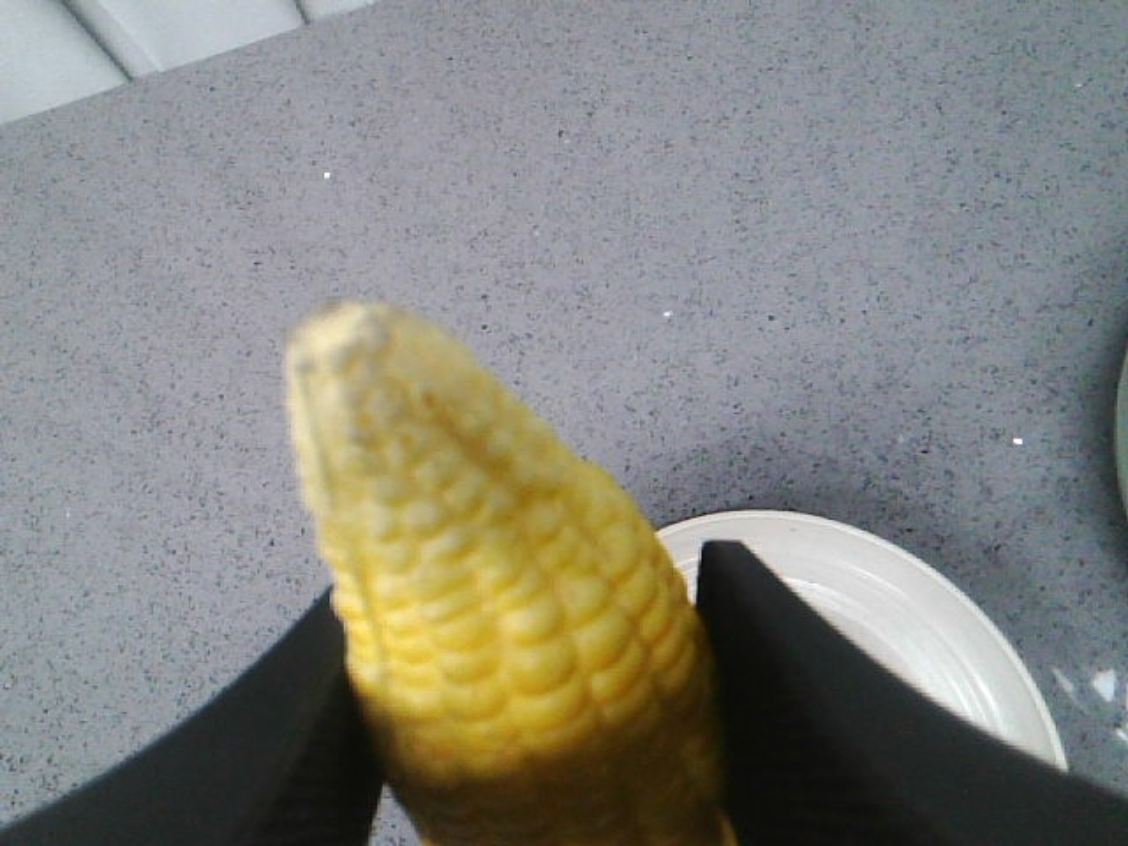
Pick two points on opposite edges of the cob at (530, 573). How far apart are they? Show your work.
Actual span ≈ 3.6 cm
Endpoints: (342, 621), (658, 541)
Apparent span = sqrt((658 - 342)^2 + (621 - 541)^2) = 326 px
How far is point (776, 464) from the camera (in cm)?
39.0
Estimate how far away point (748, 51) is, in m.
0.479
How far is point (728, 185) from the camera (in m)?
0.450
